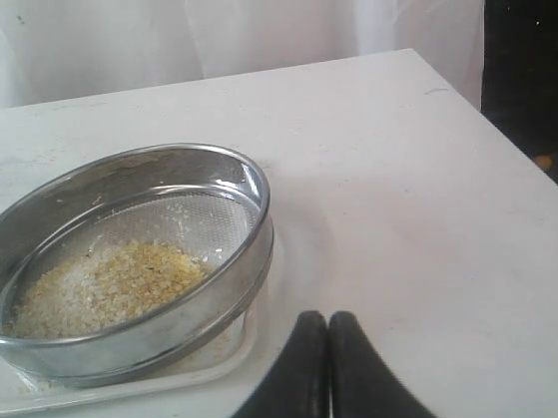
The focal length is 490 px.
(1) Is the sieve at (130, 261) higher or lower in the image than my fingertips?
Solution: higher
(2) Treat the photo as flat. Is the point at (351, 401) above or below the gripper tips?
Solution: below
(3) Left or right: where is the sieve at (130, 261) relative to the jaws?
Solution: left
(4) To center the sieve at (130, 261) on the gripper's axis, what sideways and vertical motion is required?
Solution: left by 13.8 centimetres, then down by 8.4 centimetres
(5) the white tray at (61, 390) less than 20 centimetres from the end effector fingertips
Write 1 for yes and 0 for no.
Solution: 0
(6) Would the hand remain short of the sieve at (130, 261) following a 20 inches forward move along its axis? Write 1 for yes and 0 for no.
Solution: 0
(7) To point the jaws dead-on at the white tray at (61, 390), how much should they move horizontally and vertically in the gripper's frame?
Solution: left by 15.4 centimetres, then down by 12.6 centimetres
